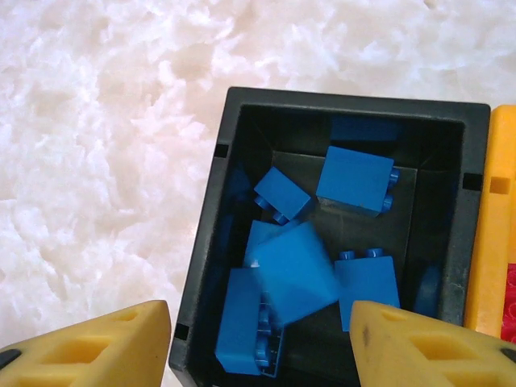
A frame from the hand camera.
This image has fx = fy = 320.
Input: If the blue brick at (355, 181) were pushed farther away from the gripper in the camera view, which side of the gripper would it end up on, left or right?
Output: Right.
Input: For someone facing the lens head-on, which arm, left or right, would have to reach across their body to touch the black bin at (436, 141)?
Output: Right.
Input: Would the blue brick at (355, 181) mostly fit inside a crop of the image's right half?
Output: Yes.
